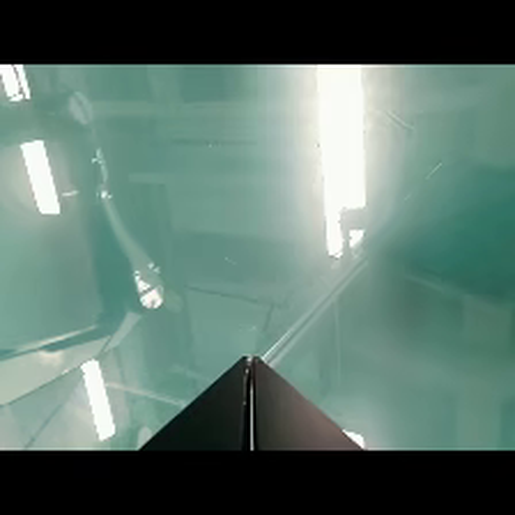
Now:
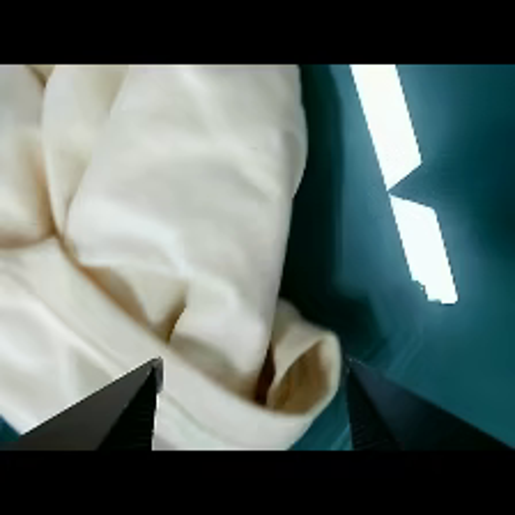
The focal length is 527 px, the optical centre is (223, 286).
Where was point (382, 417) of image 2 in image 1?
on the gripper
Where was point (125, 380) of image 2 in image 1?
on the gripper
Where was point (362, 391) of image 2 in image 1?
on the gripper
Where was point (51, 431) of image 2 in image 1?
on the gripper
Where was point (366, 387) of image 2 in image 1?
on the gripper
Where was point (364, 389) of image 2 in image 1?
on the gripper
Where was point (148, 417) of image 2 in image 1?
on the gripper
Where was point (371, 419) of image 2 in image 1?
on the gripper
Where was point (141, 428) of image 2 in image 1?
on the gripper
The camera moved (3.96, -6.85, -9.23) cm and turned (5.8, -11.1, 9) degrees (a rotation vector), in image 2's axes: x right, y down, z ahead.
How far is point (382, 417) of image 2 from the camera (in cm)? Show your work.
Same point in image 1: it moves with the camera, so can't triangulate
Depth ≈ 15.0 cm
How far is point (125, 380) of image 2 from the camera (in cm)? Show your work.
Same point in image 1: it moves with the camera, so can't triangulate
Depth ≈ 17.2 cm
